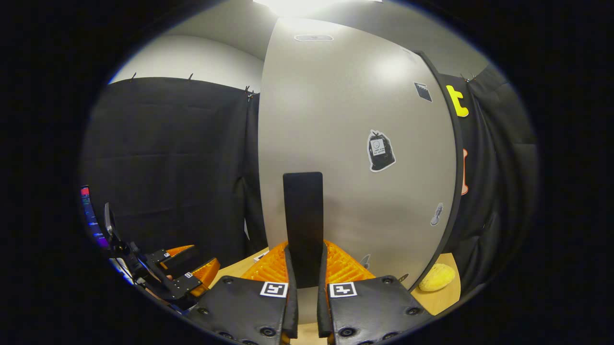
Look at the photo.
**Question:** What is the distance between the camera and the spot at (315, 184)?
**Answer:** Around 0.11 metres.

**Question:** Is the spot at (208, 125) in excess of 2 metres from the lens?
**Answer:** Nope.

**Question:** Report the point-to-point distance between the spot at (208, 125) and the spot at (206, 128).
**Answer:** Around 0.03 metres.

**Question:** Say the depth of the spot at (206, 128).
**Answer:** Around 0.98 metres.

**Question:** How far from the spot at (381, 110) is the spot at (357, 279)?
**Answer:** Around 0.16 metres.

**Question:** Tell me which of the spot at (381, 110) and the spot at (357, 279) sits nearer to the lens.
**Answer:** The spot at (357, 279).

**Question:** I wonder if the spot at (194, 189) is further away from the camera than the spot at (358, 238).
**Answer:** Yep.

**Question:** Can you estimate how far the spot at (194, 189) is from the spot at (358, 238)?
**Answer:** Around 1.28 metres.

